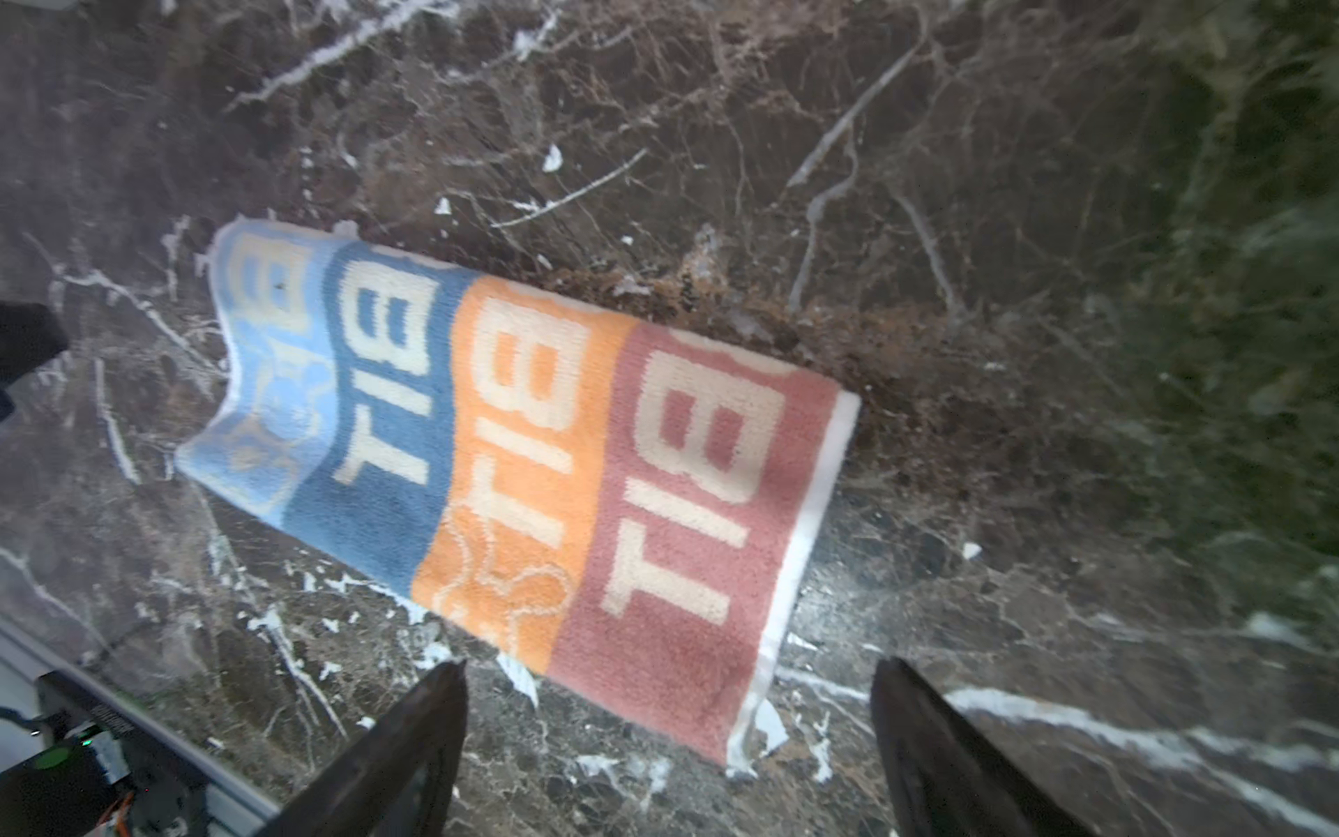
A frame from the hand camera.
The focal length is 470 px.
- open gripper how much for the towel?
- I'd estimate 119 mm.
